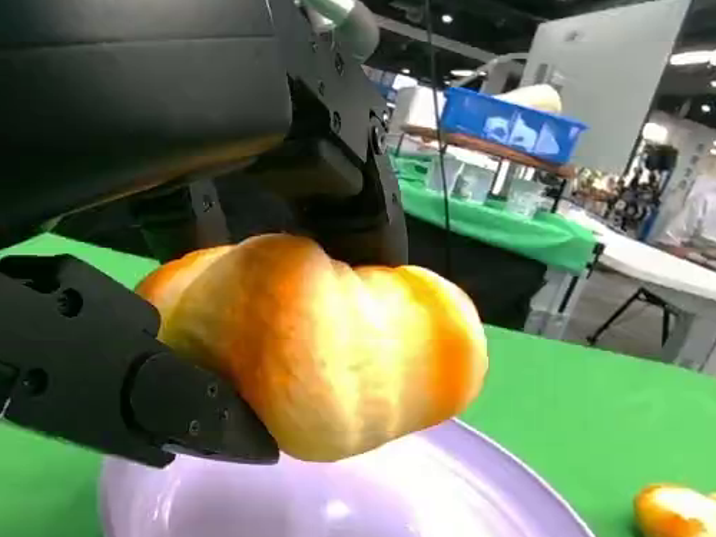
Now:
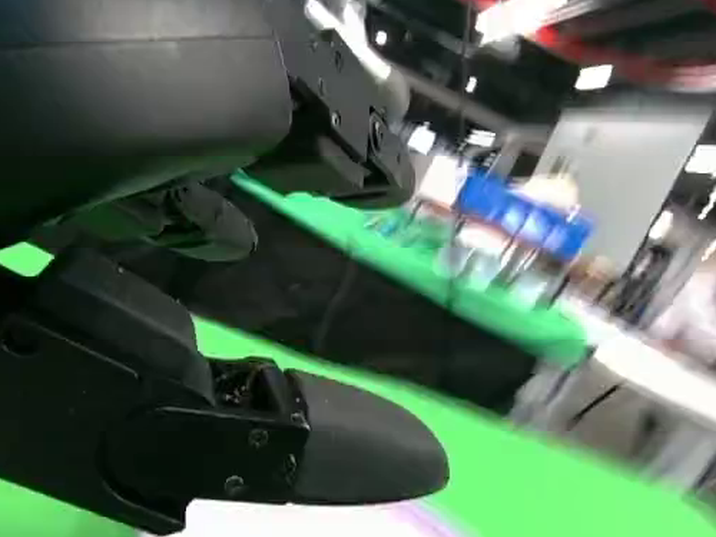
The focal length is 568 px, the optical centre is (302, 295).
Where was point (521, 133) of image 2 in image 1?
[503, 58]
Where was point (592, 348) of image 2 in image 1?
[601, 245]
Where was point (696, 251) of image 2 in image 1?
[699, 155]
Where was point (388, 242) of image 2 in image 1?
hidden
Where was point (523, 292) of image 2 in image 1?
[521, 201]
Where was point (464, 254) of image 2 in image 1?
[454, 172]
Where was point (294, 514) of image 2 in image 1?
hidden
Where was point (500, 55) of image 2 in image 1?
out of view
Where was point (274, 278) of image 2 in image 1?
[262, 225]
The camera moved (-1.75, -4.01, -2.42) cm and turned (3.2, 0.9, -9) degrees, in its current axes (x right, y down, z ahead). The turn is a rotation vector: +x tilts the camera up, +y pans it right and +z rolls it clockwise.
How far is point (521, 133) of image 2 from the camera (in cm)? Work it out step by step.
Match in image 1: (503, 58)
Lens distortion: small
Corrected for the turn = (503, 58) rotated by (-3.2, -0.9, 9) degrees = (520, 128)
Disparity in y = 128 - 133 = -5 px, too small to triangulate
Estimated depth ≈ 540.6 cm
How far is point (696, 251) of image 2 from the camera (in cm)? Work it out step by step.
Match in image 1: (699, 155)
Lens distortion: too large to triangulate
Estimated depth ≈ 432.3 cm
